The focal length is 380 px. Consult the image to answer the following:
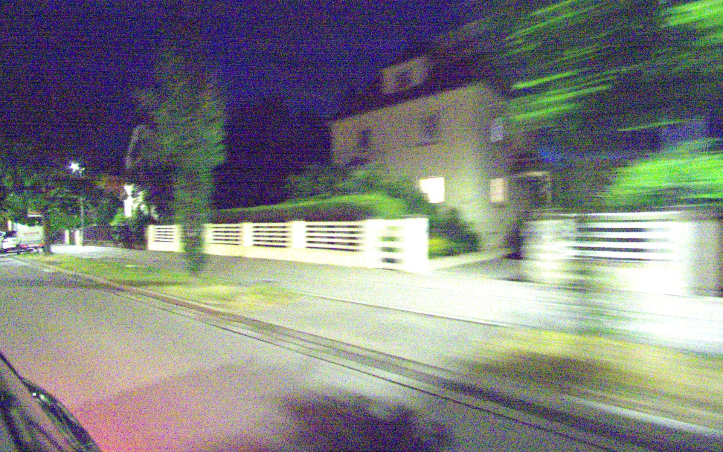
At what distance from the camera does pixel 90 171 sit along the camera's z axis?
69.6 ft

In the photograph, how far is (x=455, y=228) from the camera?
54.2 ft

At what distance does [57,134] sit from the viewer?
70.2 ft

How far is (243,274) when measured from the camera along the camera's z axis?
35.7 feet

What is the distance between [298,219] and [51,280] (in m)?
7.84

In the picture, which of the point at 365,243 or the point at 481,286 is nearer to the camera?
the point at 481,286

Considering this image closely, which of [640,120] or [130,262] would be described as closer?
[640,120]

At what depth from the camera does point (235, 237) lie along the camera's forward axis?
627 inches

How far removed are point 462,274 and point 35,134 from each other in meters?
21.8

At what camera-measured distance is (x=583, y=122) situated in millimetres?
3526

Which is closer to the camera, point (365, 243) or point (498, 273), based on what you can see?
point (498, 273)

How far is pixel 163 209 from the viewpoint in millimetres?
21017

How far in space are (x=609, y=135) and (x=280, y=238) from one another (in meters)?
12.0

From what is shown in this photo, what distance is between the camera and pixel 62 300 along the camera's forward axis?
27.3ft

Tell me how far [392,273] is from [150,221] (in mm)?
18549

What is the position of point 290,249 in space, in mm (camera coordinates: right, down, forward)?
(-2288, 840, 13058)

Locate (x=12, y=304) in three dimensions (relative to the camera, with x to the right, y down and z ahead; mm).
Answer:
(-7190, 1628, 7863)

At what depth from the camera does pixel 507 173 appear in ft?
62.2

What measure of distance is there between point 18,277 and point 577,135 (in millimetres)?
16997

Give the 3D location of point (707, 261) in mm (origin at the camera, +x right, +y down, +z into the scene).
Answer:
(5766, 585, 6156)

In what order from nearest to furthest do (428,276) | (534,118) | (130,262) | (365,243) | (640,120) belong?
(640,120) < (534,118) < (428,276) < (365,243) < (130,262)

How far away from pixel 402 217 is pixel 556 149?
6.02 metres

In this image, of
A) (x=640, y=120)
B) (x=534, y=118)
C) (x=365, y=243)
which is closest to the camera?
(x=640, y=120)
